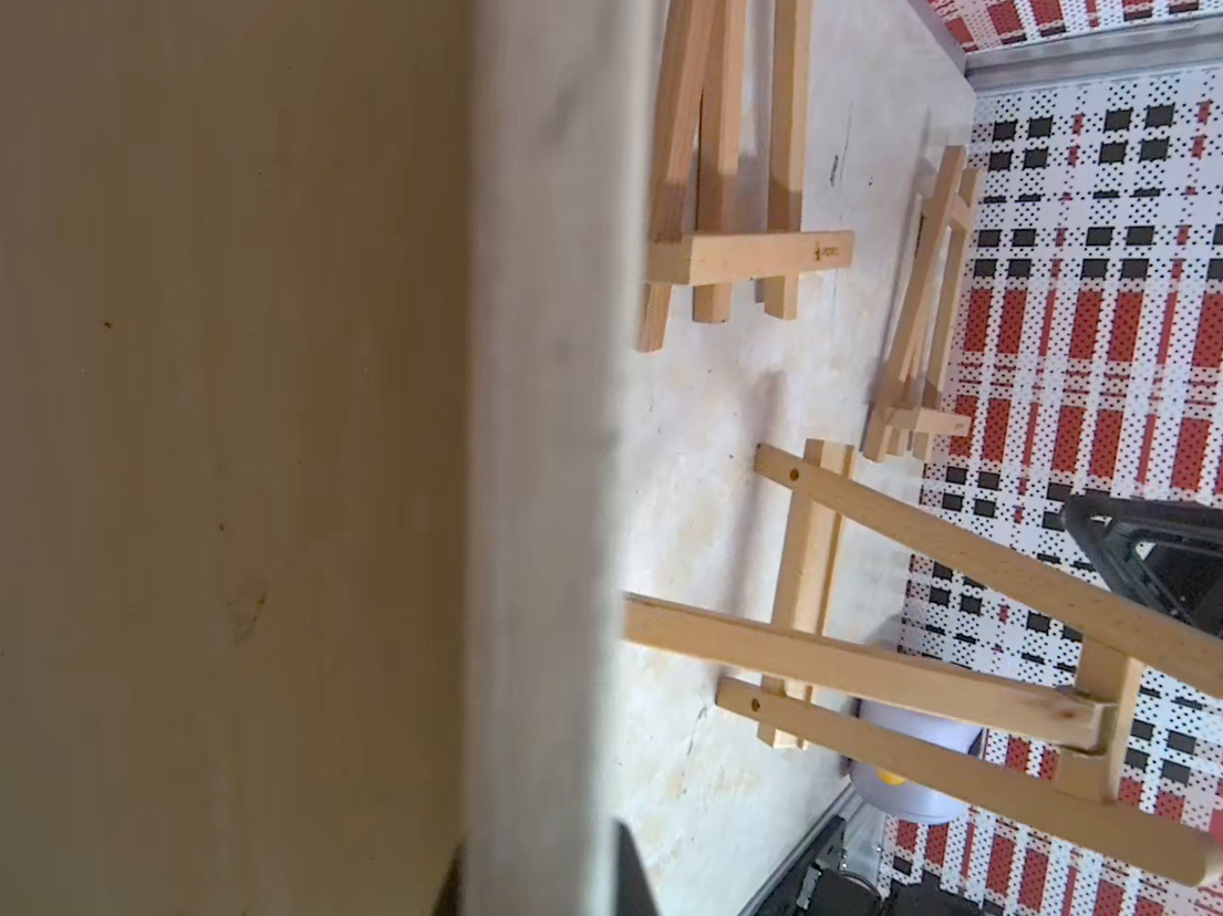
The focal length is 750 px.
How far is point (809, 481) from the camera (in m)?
0.47
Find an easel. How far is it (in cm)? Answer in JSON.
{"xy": [1077, 717], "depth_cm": 30.7}
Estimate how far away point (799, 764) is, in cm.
67.8
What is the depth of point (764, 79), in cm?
44.5
